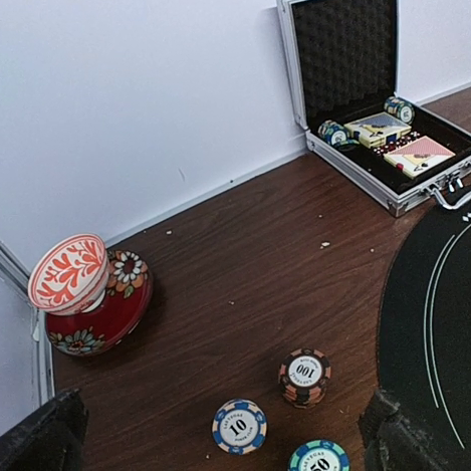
- tool tip to the red floral dish at <88, 332> (centimetres): 33.0
- sideways offset of the blue-and-white striped chip at <238, 428> from fingertips (centimetres): right by 1.1
- the blue-and-white striped chip at <238, 428> approach depth from the fingertips (centimetres): 8.1
